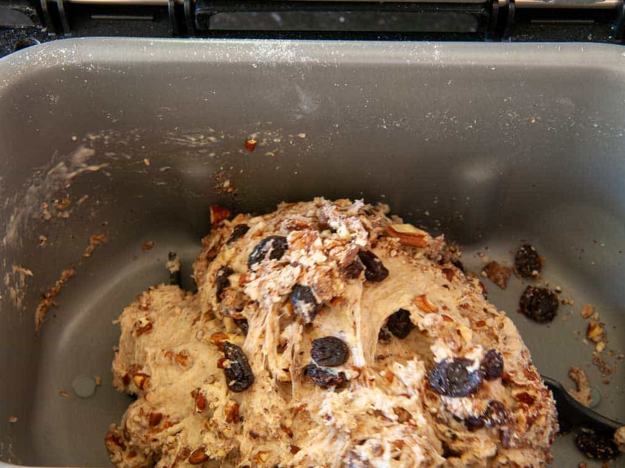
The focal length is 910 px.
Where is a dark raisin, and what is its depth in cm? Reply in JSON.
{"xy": [454, 378], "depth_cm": 25.1}
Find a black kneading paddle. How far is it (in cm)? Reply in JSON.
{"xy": [578, 412], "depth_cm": 27.8}
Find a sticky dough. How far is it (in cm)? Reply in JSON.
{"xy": [281, 358], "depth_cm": 25.6}
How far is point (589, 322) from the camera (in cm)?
29.8
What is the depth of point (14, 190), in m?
0.267
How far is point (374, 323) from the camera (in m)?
0.262
